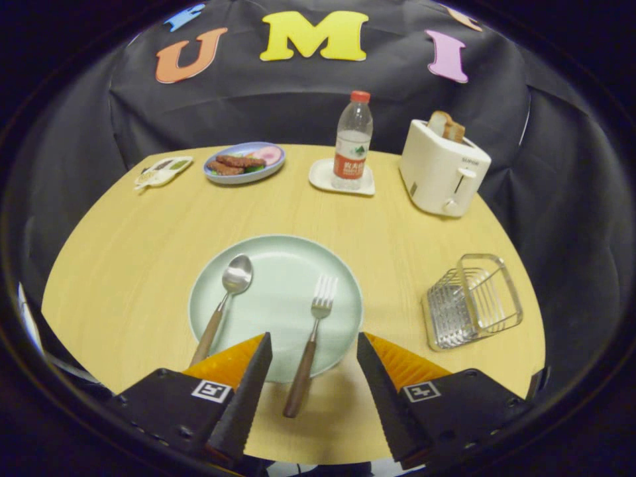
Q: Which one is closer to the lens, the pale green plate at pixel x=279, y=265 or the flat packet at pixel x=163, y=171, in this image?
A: pale green plate
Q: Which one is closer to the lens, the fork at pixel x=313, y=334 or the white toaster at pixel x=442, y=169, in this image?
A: fork
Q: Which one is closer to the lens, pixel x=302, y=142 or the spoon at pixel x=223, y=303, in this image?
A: spoon at pixel x=223, y=303
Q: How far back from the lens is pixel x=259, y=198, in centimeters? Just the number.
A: 40.1
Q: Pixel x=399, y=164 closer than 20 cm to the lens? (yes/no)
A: No
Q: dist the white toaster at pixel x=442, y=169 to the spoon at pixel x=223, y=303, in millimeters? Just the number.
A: 395
